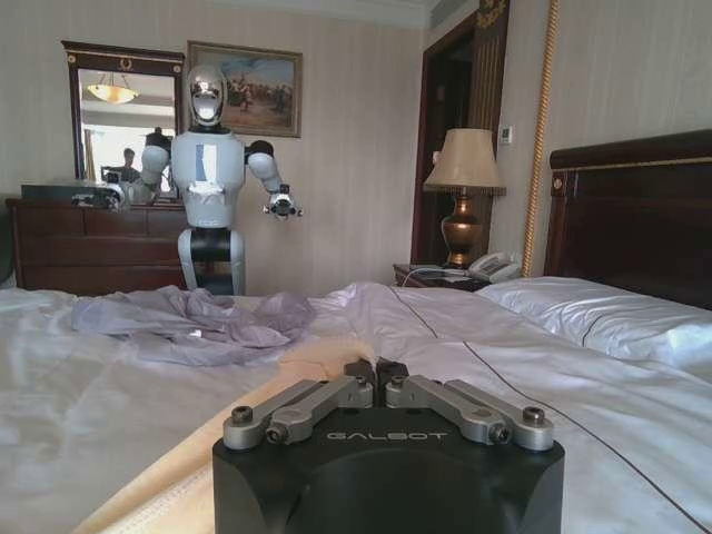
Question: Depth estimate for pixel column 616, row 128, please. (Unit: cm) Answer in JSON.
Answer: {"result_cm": 163.2}

